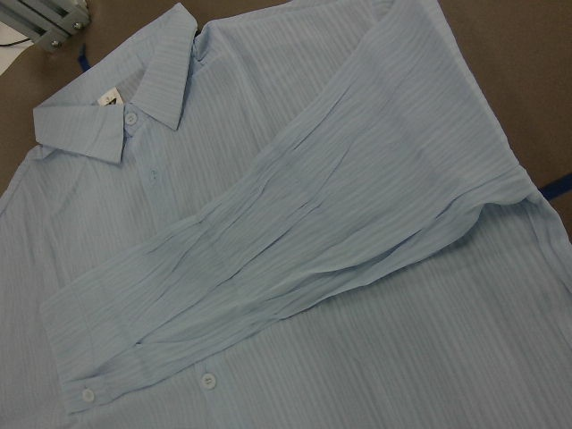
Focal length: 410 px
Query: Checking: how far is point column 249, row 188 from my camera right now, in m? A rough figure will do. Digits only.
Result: 0.35
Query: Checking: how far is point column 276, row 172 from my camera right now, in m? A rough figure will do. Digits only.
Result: 0.35
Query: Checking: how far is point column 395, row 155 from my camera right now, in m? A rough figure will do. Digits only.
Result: 0.31
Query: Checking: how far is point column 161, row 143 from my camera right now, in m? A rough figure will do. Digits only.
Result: 0.39
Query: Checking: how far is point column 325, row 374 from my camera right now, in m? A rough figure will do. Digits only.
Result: 0.31
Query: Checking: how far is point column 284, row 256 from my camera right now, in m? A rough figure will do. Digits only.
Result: 0.33
